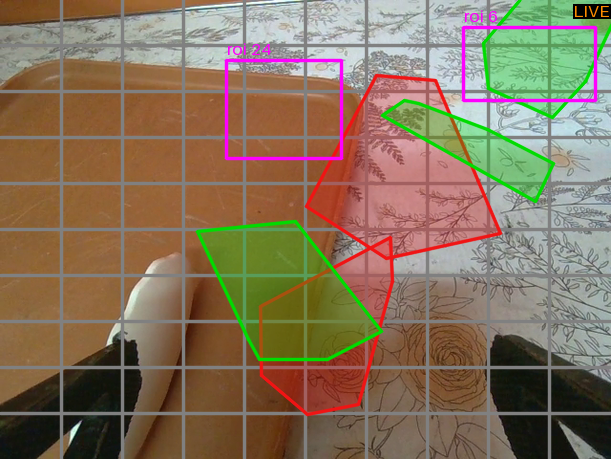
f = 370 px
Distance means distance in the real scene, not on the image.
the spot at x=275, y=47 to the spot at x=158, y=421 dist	0.275 m.
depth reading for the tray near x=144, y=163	0.228 m.
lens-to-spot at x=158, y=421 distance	0.145 m.
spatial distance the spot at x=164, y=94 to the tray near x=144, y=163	0.069 m.
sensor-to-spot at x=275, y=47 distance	0.301 m.
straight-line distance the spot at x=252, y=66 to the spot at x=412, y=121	0.134 m.
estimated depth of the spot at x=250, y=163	0.221 m.
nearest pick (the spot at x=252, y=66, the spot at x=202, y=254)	The spot at x=202, y=254.
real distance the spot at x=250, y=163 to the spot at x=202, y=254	0.065 m.
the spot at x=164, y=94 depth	0.267 m.
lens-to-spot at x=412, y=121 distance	0.237 m.
